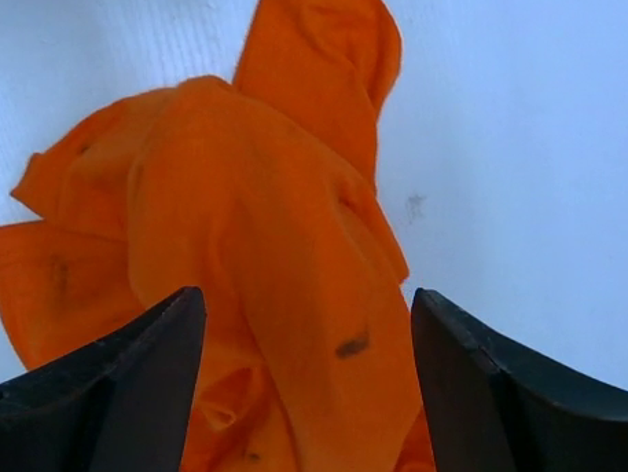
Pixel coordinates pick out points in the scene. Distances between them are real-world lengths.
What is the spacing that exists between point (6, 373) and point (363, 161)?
9.33 inches

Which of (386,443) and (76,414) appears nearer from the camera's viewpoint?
(76,414)

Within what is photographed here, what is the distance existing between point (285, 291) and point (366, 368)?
0.067 metres

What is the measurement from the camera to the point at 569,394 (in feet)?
0.246

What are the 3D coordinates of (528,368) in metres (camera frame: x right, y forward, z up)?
(0.034, 0.088, -0.021)

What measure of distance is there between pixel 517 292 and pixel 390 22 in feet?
0.666

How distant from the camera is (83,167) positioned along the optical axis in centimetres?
26.6

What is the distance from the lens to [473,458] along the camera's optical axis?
0.302ft

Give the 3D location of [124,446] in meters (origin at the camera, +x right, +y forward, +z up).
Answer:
(-0.031, 0.088, -0.034)

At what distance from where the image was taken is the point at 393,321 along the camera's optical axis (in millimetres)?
287

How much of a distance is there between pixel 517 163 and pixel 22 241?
306mm

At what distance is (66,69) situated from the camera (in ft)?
0.907

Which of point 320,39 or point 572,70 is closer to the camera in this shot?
point 320,39

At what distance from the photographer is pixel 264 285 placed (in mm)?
245

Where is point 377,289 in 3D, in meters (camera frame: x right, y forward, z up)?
(0.032, 0.277, -0.027)

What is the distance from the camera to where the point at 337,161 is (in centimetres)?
27.4

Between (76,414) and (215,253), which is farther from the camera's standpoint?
(215,253)

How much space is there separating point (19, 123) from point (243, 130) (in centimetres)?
13.1

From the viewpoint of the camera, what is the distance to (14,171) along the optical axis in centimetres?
28.0

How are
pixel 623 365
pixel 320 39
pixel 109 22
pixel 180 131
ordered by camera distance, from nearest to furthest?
pixel 180 131
pixel 109 22
pixel 320 39
pixel 623 365

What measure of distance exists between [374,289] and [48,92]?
19.7 cm

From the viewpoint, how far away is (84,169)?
0.266 metres

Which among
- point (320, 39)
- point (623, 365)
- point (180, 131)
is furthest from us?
point (623, 365)
